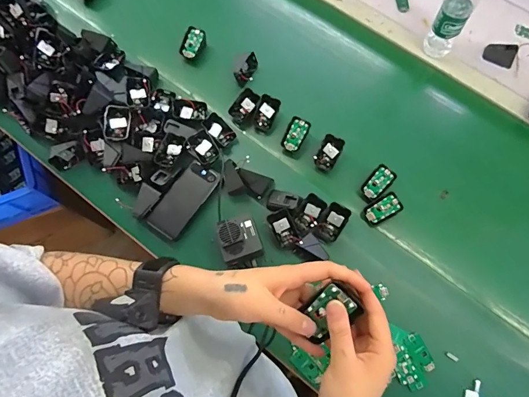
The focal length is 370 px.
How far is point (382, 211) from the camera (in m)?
0.701
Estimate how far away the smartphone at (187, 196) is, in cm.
69.8
